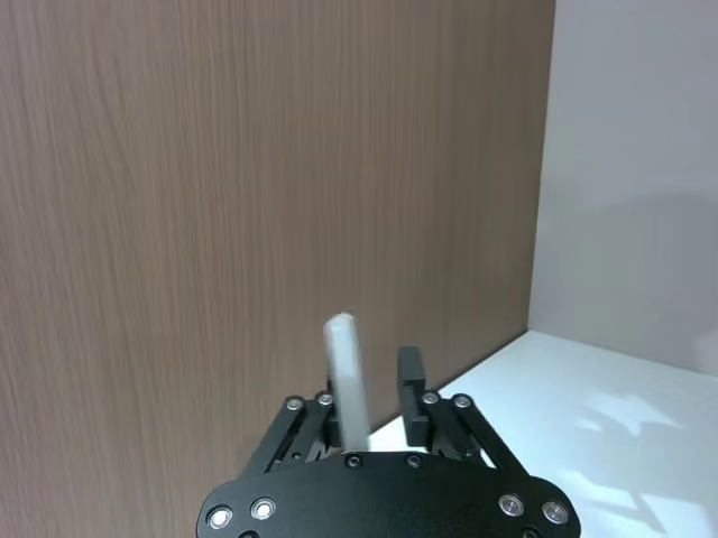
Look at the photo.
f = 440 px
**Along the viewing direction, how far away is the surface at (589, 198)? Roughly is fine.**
70 centimetres.

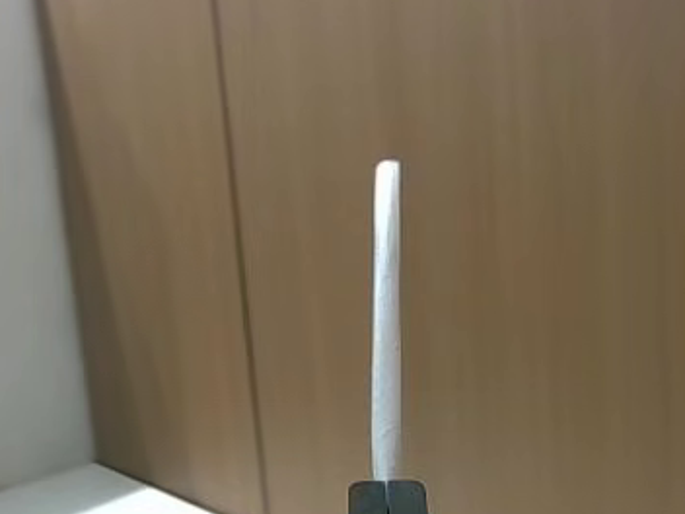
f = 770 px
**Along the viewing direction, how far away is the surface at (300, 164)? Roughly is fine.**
61 centimetres.

